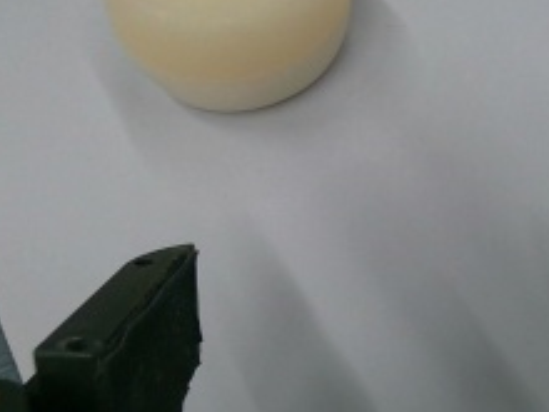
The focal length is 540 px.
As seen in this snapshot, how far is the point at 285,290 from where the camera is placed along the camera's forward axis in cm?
13.5

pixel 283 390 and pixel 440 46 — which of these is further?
pixel 440 46

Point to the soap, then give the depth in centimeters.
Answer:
(230, 18), 13.2 centimeters

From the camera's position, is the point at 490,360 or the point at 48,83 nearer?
the point at 490,360

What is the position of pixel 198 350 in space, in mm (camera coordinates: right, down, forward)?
(-13, 25, 96)

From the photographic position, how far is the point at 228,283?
13.9 centimetres

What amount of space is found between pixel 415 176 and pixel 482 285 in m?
0.034

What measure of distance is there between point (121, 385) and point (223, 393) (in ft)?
0.206

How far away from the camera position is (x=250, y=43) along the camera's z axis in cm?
13.5

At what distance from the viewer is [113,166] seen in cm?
16.0

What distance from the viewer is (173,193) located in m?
0.153

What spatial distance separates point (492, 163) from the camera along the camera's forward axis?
13.9 cm

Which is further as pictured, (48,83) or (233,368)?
(48,83)

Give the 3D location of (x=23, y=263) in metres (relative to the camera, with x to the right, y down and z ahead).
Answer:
(-0.066, 0.016, 0.152)

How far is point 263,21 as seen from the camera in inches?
5.23

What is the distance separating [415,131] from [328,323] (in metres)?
0.058

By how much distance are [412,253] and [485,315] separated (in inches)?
0.91

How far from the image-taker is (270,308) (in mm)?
134
